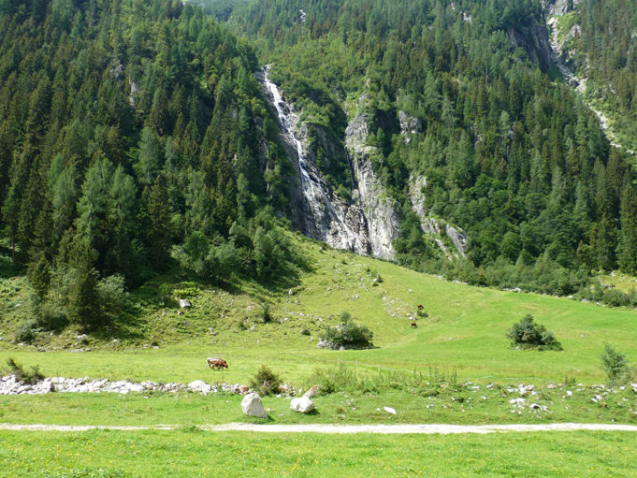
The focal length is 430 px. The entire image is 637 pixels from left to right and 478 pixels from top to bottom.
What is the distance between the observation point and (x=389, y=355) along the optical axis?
1904 inches

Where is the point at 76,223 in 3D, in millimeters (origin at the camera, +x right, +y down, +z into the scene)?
(-37187, -2473, 68268)

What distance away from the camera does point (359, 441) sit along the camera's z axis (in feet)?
61.7

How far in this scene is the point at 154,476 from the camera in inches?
540

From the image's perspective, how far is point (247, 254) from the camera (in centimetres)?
8034

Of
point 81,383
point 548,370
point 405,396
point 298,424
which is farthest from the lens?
point 548,370

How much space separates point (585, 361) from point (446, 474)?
37296 mm

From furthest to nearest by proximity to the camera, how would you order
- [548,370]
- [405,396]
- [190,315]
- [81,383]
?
1. [190,315]
2. [548,370]
3. [81,383]
4. [405,396]

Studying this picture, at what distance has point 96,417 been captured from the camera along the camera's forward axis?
22795 mm

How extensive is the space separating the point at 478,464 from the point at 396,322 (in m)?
51.9

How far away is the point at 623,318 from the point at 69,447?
68938 millimetres

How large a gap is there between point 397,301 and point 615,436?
53030 mm

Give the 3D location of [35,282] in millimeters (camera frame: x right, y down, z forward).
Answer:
(-37482, 5826, 59400)

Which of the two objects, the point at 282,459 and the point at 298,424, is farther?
the point at 298,424

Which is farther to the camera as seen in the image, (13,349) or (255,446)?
(13,349)

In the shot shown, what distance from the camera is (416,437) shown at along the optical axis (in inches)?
792

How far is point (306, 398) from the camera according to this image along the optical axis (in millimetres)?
24578

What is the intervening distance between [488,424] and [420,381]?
7.85 metres

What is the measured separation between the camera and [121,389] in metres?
31.1

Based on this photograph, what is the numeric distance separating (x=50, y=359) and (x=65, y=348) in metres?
9.33

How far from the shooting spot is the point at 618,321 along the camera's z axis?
5863 cm

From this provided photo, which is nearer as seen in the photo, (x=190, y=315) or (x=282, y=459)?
(x=282, y=459)

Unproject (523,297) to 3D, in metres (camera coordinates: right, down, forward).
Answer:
(37.22, 10.73, 75.18)
